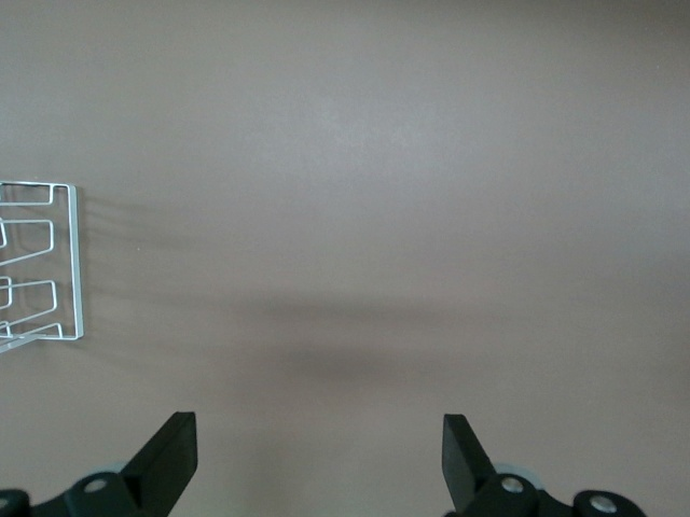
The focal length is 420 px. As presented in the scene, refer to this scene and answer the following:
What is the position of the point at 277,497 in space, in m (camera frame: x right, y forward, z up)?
(-0.112, 0.654, -0.369)

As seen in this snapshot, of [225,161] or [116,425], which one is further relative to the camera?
[116,425]

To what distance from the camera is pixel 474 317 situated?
0.599m

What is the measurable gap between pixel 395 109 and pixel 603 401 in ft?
1.704

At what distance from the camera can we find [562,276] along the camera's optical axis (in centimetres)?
58.6

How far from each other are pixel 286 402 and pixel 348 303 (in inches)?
7.14

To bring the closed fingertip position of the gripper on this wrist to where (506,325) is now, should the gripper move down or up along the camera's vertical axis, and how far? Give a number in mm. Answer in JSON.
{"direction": "down", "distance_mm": 28}

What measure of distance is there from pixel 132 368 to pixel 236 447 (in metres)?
0.200

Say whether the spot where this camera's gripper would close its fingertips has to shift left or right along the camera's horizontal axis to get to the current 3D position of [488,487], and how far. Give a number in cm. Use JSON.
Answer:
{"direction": "right", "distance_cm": 4.6}

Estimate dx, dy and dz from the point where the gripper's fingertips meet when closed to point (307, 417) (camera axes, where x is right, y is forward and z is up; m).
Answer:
(-0.051, 0.468, -0.172)

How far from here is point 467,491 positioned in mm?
120

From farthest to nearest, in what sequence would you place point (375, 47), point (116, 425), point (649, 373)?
point (116, 425)
point (649, 373)
point (375, 47)

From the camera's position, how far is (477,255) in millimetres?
586

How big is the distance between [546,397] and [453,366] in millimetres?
146

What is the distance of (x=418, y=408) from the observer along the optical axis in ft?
2.045

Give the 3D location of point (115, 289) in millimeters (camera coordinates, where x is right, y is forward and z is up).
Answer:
(-343, 613, -38)

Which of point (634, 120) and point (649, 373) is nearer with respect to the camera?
point (634, 120)

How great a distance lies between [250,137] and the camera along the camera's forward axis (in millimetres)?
572

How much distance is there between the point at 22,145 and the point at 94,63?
15.8 cm

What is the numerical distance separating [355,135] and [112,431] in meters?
0.584

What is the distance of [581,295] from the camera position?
0.589 meters

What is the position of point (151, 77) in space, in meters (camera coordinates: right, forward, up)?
(-0.269, 0.565, 0.254)

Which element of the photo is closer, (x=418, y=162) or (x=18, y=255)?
(x=418, y=162)

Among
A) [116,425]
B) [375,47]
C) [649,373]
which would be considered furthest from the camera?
[116,425]

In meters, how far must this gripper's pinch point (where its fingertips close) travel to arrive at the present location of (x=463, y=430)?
0.058

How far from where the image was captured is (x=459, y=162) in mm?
568

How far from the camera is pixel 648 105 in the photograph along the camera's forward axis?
0.548 meters
